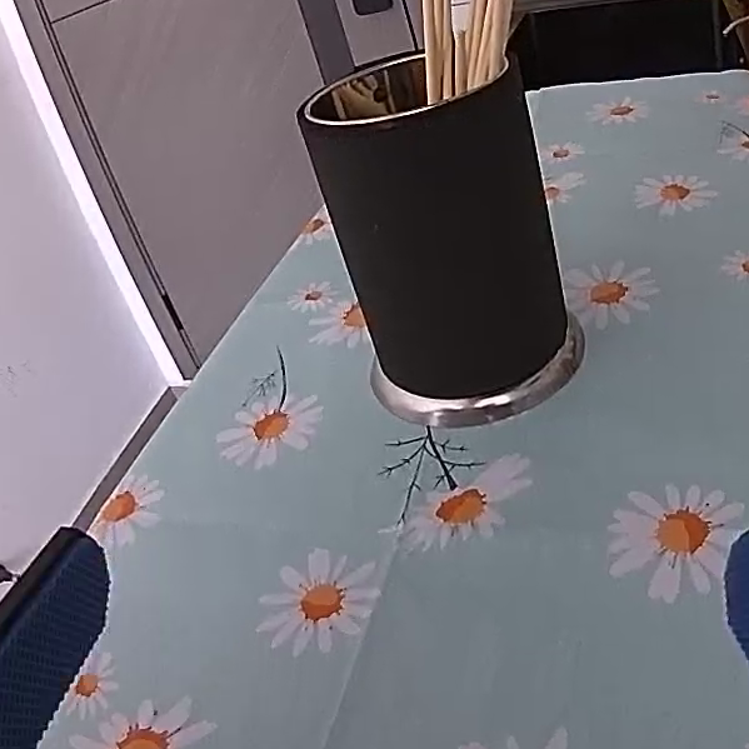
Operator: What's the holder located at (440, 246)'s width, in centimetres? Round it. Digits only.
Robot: 10
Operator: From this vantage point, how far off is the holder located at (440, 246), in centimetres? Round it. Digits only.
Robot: 34
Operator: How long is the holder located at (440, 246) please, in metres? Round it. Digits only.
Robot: 0.19
